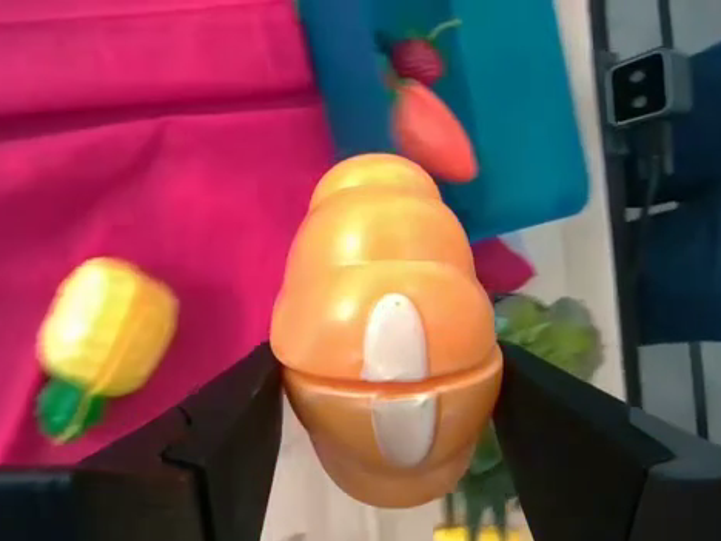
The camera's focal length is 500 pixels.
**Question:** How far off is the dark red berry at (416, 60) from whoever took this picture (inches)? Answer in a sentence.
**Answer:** In this image, the depth of the dark red berry at (416, 60) is roughly 10.9 inches.

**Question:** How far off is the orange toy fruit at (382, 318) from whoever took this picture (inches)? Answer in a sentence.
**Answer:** In this image, the depth of the orange toy fruit at (382, 318) is roughly 3.2 inches.

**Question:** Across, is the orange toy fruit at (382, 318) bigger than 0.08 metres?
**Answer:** No.

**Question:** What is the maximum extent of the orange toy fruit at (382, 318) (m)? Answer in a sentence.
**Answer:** The longest side of the orange toy fruit at (382, 318) is approximately 0.067 metres.

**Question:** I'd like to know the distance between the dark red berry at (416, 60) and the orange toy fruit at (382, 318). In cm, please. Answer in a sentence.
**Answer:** The direct distance between the dark red berry at (416, 60) and the orange toy fruit at (382, 318) works out to 23.6 centimetres.

